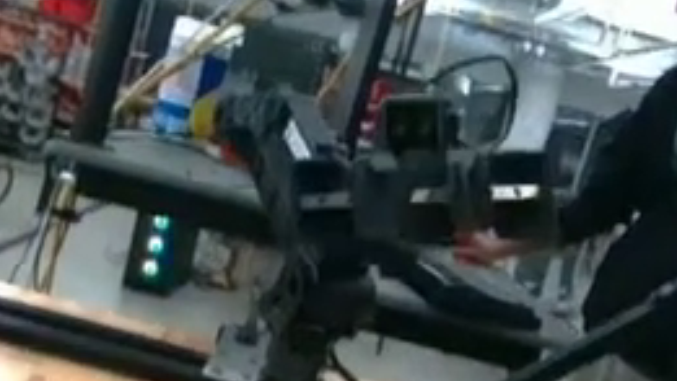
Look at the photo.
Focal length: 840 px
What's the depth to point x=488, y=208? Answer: 0.619 meters.
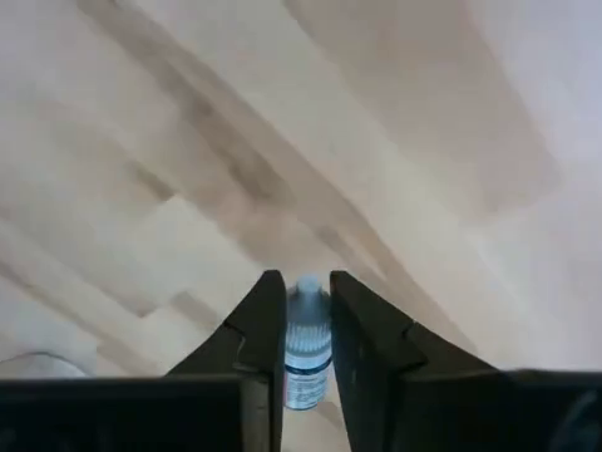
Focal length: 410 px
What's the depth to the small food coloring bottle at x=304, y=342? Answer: 0.102 meters.
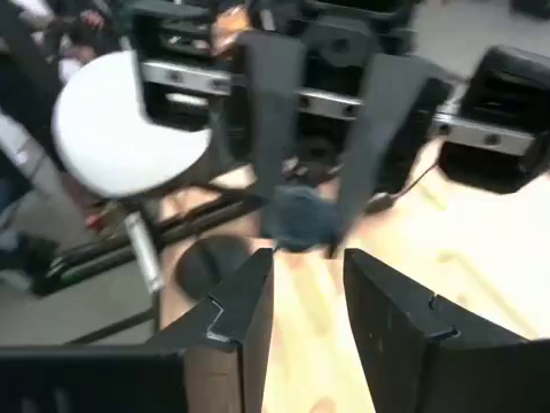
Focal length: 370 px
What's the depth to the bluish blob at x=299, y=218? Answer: 0.104 meters.
